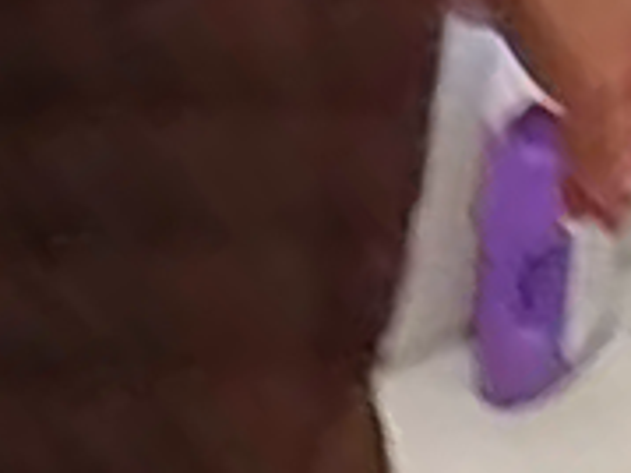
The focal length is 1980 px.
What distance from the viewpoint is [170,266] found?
0.909ft

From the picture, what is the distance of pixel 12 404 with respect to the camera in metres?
0.272

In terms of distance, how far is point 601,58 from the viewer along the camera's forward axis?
613 mm

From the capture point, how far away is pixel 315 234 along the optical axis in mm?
292

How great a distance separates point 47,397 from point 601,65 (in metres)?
0.370

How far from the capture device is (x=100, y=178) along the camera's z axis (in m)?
0.271

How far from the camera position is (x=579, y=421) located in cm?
162.5

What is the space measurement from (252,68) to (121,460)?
5.7 cm

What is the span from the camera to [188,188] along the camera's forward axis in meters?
0.277

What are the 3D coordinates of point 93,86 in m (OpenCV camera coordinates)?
(-0.029, -0.020, 0.269)

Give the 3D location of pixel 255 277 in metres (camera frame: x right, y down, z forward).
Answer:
(-0.008, 0.006, 0.284)

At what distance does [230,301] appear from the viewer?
282 millimetres

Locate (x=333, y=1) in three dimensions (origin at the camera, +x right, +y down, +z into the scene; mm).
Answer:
(3, -34, 292)

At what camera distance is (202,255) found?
27.9cm
